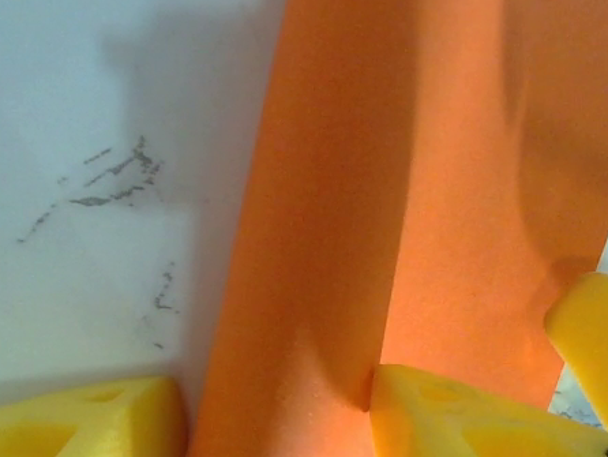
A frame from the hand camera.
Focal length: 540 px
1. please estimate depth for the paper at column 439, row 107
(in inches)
About 4 in from the camera.
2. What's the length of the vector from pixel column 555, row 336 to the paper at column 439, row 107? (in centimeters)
I'd say 5 cm.
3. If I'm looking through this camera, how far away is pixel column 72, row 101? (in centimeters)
About 7 cm from the camera.
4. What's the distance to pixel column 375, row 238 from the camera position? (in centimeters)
About 9 cm.
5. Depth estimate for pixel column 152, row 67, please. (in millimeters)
Its depth is about 72 mm.
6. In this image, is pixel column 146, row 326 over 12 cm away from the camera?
no
